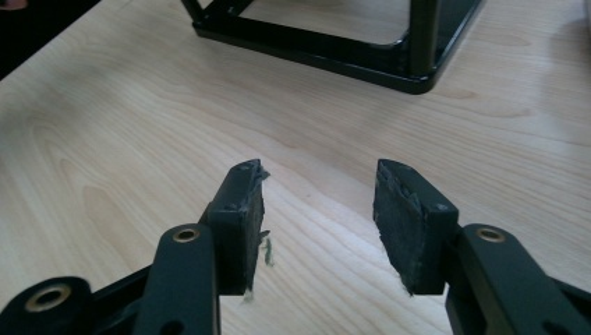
[INFO] spatial distance the spot at (x=402, y=196) to the spot at (x=60, y=69) (centimeters): 48.1
[INFO] the spot at (x=402, y=196) distance from viewpoint (centimeters): 8.4
[INFO] the spot at (x=94, y=196)/the spot at (x=60, y=69) farther from lens: spot at (x=60, y=69)
[INFO] larger camera distance the spot at (x=436, y=211) or the spot at (x=52, y=21): spot at (x=52, y=21)
